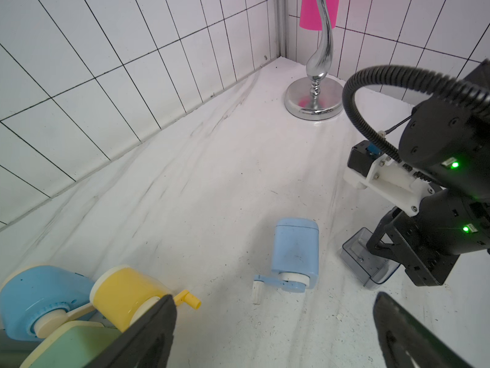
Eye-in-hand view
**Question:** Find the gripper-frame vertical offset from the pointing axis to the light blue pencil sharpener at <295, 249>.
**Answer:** down 74 millimetres

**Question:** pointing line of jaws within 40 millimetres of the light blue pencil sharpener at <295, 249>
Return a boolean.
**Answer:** false

